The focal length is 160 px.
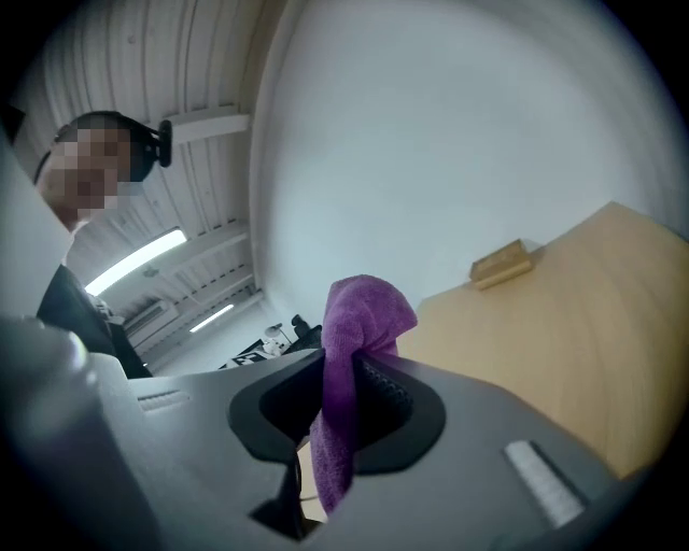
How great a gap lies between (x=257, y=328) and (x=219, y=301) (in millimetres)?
1106

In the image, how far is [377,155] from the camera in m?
0.636

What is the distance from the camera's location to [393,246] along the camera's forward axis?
83.0cm

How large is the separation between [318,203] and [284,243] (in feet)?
2.432

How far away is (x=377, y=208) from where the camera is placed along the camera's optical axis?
780 mm

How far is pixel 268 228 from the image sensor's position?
1.707 meters

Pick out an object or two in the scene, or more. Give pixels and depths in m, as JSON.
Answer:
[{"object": "purple cloth", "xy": [361, 313], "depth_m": 0.103}]

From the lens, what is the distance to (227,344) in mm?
3115

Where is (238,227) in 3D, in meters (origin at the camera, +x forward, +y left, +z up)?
(2.051, 1.478, 0.589)

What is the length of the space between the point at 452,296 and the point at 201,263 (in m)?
3.050

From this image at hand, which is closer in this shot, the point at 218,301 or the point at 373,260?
the point at 373,260

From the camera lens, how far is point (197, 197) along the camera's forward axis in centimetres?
131.7

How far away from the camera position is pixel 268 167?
1196 millimetres

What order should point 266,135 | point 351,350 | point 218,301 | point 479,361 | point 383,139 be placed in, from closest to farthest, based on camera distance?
point 351,350 → point 479,361 → point 383,139 → point 266,135 → point 218,301

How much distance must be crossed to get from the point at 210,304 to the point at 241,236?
2000mm

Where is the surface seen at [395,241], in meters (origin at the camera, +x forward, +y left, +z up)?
(0.805, -0.270, 0.141)

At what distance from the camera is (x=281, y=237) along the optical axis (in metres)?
1.601

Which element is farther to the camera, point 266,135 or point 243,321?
point 243,321
